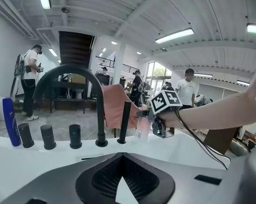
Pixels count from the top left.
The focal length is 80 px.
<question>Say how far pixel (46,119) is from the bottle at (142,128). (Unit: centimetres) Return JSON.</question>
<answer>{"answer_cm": 201.3}</answer>
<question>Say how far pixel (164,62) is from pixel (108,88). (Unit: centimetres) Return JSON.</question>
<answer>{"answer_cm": 434.4}</answer>
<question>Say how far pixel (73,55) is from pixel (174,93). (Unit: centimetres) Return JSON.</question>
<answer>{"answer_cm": 405.1}</answer>
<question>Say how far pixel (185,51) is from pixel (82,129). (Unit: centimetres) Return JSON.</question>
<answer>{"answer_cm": 419.7}</answer>
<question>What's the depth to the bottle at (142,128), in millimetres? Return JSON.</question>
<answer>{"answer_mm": 378}</answer>
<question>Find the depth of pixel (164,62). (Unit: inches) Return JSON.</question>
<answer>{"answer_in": 160.1}</answer>
